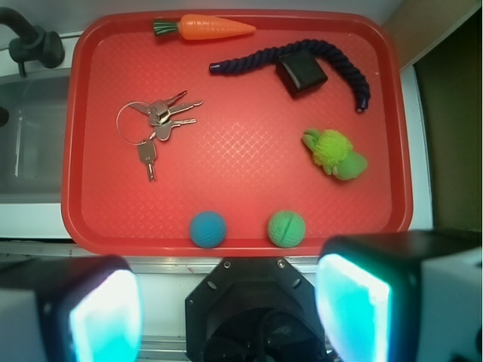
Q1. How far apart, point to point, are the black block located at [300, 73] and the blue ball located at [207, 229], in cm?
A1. Around 20.7 cm.

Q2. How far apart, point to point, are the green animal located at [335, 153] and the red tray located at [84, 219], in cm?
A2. Around 30.1 cm.

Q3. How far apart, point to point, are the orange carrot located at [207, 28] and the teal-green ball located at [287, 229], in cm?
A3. Around 25.4 cm.

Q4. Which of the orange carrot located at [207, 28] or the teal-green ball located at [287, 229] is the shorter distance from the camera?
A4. The closer one is the teal-green ball.

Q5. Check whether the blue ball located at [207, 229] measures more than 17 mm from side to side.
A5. yes

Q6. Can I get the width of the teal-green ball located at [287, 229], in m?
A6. Approximately 0.039 m.

